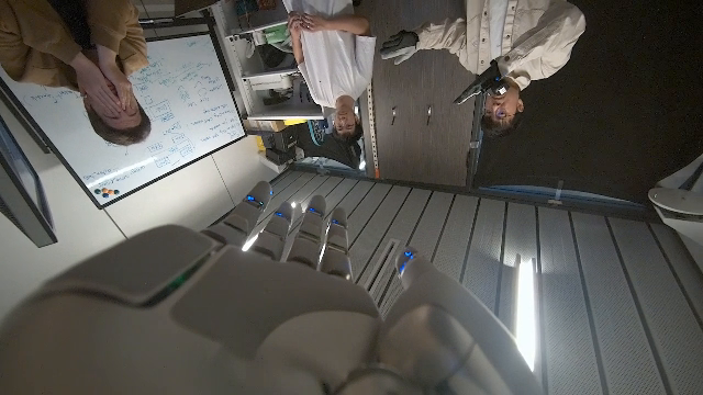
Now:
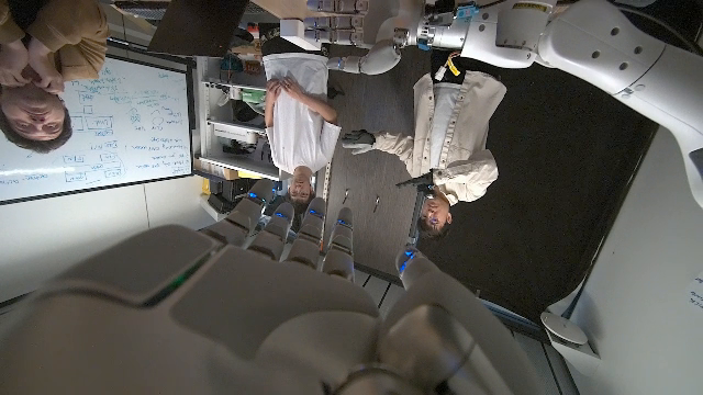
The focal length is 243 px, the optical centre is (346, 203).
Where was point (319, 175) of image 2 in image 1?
[361, 101]
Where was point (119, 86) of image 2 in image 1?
[161, 68]
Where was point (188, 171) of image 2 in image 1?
[242, 133]
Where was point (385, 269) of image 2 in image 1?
[447, 181]
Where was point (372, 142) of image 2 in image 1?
[416, 41]
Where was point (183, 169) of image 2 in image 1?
[238, 132]
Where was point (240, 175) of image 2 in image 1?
[286, 123]
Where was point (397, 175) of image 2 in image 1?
[448, 73]
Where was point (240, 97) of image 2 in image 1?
[264, 40]
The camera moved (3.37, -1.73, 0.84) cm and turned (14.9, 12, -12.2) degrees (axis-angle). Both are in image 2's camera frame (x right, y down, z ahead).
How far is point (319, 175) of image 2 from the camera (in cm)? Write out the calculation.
In image 1: (361, 101)
Lens distortion: small, but non-square pixels can throw off triangulation
Estimated depth ≈ 216.8 cm
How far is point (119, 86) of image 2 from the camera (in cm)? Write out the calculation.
In image 1: (161, 68)
Lens distortion: small, but non-square pixels can throw off triangulation
Estimated depth ≈ 152.4 cm
